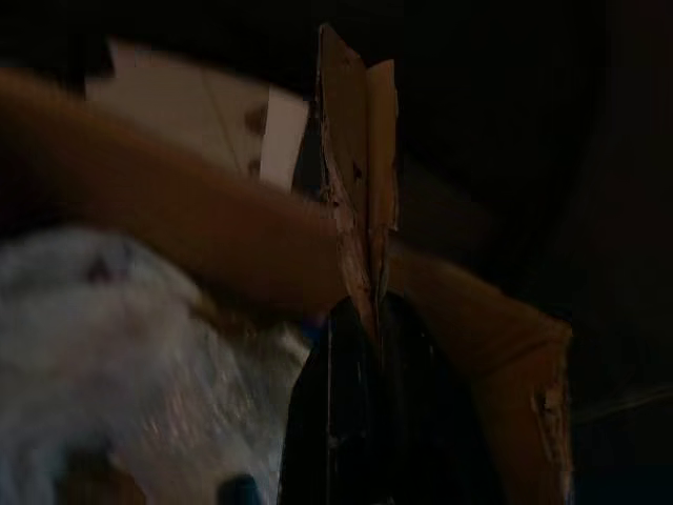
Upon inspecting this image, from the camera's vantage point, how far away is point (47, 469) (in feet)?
0.852

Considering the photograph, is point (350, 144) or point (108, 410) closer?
point (350, 144)

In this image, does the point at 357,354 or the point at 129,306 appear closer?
the point at 357,354

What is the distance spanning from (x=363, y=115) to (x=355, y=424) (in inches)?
3.20

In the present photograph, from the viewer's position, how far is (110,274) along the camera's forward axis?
0.338 metres

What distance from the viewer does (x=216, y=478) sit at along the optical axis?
241 millimetres

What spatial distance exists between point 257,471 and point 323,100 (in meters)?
0.217

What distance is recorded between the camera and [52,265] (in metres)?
0.329

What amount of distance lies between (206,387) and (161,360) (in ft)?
0.118

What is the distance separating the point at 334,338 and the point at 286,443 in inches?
0.83

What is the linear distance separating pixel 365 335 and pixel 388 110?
0.216ft

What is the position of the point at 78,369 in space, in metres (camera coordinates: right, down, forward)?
(-0.172, 0.081, 0.282)

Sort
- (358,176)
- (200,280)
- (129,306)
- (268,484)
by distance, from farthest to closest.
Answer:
(200,280)
(129,306)
(268,484)
(358,176)

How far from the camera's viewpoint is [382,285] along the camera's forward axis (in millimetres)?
93

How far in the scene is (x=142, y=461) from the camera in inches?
10.10

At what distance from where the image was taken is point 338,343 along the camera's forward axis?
80 millimetres

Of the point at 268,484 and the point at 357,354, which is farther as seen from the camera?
the point at 268,484

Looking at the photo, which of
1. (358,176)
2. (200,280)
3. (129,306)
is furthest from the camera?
(200,280)

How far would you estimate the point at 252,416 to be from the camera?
0.868 feet

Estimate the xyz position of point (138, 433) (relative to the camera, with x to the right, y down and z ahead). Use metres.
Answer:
(-0.123, 0.116, 0.263)

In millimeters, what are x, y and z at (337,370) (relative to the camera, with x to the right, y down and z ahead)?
(0, 21, 74)

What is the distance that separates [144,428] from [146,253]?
0.159 meters

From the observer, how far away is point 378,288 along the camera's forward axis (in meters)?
0.091
